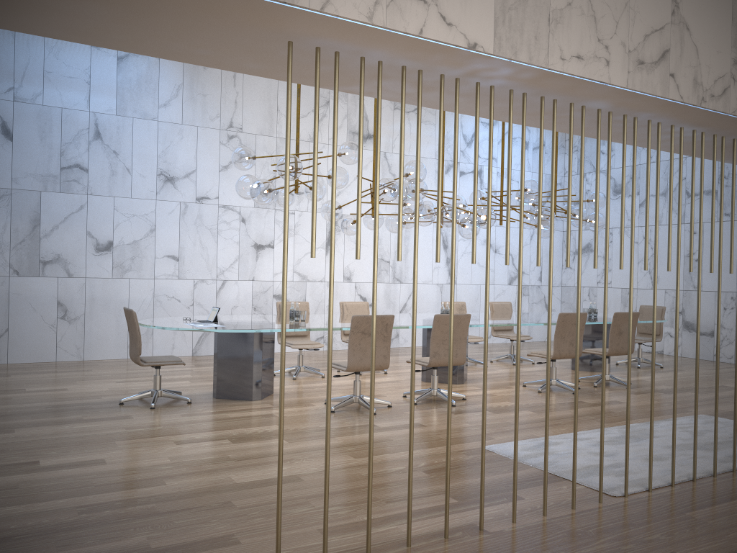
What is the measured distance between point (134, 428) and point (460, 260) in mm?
8682

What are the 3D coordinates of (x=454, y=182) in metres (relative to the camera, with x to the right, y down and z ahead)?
(0.46, -0.50, 3.39)

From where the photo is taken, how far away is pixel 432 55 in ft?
10.5

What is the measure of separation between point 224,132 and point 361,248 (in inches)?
128

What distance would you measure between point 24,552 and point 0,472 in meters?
1.45

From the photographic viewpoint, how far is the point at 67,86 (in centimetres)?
945

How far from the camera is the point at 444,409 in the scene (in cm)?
672

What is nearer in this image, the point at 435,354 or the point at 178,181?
the point at 435,354

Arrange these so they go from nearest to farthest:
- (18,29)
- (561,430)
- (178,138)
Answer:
(18,29) → (561,430) → (178,138)

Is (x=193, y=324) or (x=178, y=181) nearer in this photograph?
(x=193, y=324)

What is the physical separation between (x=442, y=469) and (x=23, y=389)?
515 cm

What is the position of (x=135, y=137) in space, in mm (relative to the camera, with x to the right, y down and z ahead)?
(-3626, -2157, 9939)

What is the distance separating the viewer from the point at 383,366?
259 inches

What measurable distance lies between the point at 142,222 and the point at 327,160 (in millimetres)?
3450

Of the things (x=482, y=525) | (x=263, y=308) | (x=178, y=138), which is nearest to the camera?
(x=482, y=525)

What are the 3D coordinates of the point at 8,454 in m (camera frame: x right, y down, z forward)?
(-2.66, 1.32, 4.72)

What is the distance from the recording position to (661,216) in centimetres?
1240

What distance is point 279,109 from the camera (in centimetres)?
1112

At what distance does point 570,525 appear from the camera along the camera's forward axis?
3.61 m

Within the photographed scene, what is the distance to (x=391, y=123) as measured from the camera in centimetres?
1226

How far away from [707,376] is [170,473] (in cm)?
828

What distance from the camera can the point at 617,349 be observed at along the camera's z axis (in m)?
8.34

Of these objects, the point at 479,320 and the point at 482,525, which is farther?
the point at 479,320
